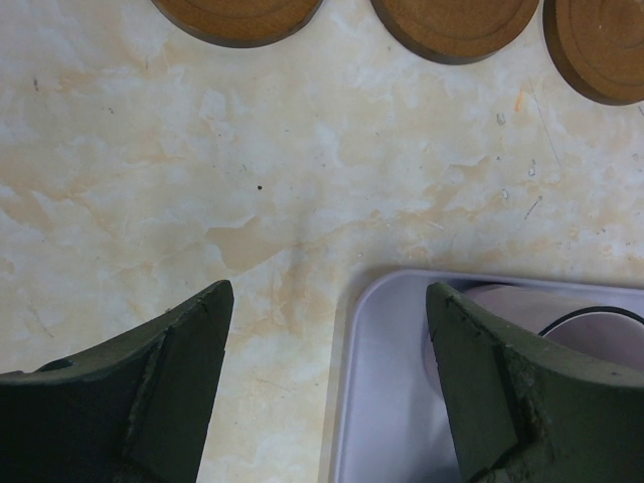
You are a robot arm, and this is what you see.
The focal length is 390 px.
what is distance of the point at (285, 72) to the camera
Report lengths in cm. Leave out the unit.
22.3
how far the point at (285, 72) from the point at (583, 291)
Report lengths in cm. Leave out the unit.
23.5
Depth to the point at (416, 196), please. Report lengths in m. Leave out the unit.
0.240
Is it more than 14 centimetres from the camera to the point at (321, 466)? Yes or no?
Yes
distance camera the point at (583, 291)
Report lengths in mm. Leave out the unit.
258
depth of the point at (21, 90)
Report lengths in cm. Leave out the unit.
20.1
